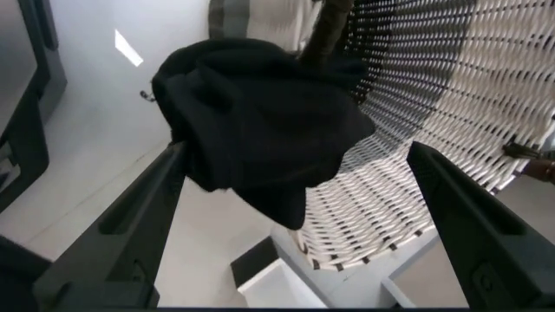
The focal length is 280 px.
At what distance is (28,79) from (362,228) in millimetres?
433

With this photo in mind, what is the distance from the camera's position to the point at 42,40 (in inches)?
12.37

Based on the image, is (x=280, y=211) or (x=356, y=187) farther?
(x=356, y=187)

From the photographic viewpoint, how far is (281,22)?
19.9cm

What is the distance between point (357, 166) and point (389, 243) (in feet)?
0.478

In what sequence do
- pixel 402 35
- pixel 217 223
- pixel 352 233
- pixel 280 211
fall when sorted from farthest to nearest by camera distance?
pixel 217 223, pixel 402 35, pixel 352 233, pixel 280 211

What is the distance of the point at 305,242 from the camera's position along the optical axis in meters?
0.307

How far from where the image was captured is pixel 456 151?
378 millimetres

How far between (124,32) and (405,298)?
4.028 ft

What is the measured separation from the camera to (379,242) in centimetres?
32.9

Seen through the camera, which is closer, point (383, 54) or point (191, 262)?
point (383, 54)

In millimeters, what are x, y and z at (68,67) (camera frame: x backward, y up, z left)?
(-522, 165, 393)

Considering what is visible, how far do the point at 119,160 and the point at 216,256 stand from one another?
0.391 m

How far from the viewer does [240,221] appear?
805mm

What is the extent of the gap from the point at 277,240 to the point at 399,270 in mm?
604

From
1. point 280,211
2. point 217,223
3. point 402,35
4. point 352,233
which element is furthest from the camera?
point 217,223

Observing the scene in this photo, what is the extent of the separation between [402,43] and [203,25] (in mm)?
381

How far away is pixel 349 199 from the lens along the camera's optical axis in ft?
1.290

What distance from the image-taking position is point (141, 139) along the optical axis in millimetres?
624

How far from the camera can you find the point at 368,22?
22.00 inches

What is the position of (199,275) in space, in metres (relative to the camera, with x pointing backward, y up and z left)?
(-0.829, -0.356, 0.231)

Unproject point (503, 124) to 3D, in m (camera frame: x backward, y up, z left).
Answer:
(-0.348, 0.038, -0.283)

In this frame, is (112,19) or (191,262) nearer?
(112,19)
